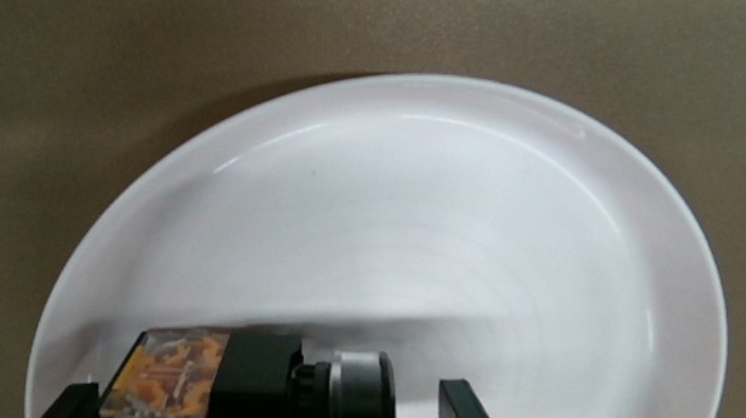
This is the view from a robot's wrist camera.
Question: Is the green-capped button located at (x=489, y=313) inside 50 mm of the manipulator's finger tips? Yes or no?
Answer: Green-capped button not visible

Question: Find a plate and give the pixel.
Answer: (x=498, y=226)

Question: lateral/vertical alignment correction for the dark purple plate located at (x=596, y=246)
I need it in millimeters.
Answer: Not in this picture

